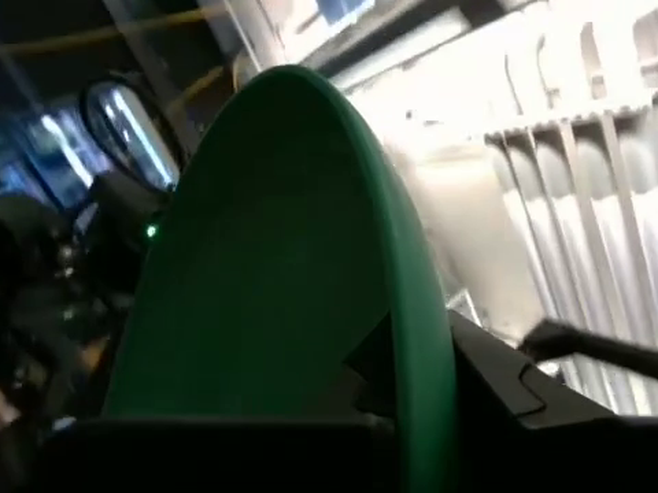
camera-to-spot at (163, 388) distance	0.235 metres
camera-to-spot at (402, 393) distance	0.063 metres
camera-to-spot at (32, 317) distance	0.326 metres
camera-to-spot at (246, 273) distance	0.220 metres
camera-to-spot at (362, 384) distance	0.066 metres
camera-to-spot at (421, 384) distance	0.065 metres
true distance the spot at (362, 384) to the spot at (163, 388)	0.198 metres
